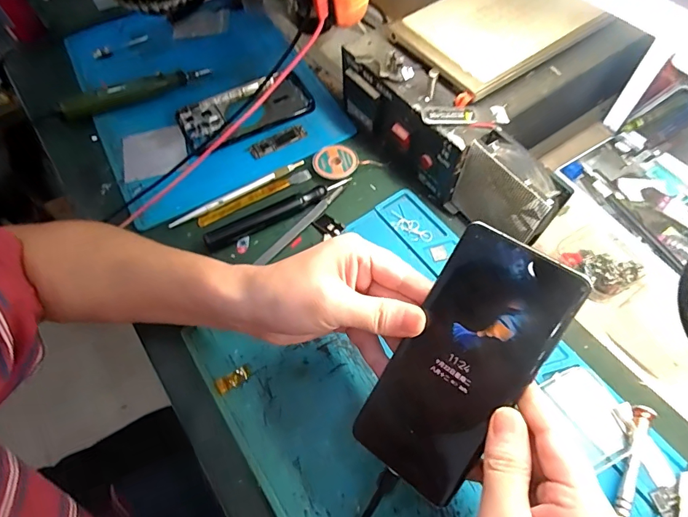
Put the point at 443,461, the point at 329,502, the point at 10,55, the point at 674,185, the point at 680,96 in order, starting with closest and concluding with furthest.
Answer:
the point at 443,461 → the point at 329,502 → the point at 674,185 → the point at 680,96 → the point at 10,55

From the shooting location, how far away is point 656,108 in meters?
0.443

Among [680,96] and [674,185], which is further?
[680,96]

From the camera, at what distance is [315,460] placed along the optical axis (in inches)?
12.05

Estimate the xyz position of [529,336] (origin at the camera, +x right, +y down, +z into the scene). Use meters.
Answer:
(0.101, 0.043, 0.229)

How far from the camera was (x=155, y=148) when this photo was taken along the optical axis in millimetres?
458

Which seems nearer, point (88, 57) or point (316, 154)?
point (316, 154)

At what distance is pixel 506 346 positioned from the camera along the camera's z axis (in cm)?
23.4

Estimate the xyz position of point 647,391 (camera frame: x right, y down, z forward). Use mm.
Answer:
(229, 100, 318)

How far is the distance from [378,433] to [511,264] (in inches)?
5.21

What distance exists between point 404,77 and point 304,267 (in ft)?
0.694

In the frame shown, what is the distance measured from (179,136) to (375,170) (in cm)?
22.2

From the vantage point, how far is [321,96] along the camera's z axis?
49.3cm

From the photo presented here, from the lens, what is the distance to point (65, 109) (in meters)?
0.467

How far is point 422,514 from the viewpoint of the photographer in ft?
0.941

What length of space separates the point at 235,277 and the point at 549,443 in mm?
203

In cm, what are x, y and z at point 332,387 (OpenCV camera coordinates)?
(-0.9, 10.1, 32.9)

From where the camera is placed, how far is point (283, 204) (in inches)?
15.93

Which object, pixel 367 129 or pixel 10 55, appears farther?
pixel 10 55

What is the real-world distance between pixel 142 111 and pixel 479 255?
42.9 cm

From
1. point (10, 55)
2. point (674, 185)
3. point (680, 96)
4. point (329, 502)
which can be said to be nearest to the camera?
point (329, 502)

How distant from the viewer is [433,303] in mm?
256

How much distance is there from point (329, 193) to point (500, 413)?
256 millimetres
